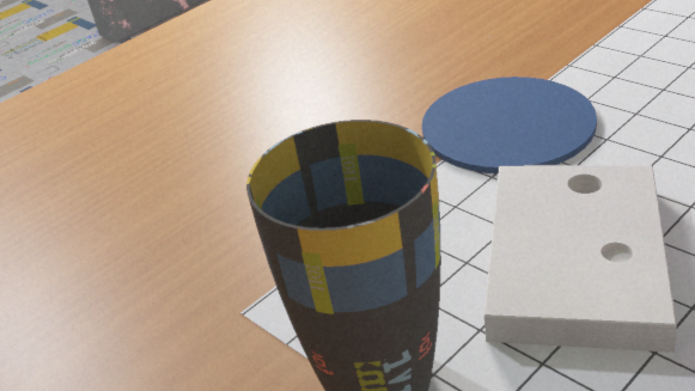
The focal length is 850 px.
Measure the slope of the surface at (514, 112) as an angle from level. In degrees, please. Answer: 0 degrees.
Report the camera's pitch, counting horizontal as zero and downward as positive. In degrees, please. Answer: 36 degrees.
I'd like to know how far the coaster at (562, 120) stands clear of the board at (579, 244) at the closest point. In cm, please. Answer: 1.3 centimetres.
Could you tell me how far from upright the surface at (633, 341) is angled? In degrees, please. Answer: 0 degrees.
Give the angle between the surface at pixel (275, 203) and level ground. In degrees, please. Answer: 88 degrees.
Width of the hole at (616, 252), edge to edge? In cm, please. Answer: 1.2 centimetres.
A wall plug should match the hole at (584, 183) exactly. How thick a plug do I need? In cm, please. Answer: 1.5 centimetres.
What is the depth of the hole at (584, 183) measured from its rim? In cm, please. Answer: 0.9 centimetres.
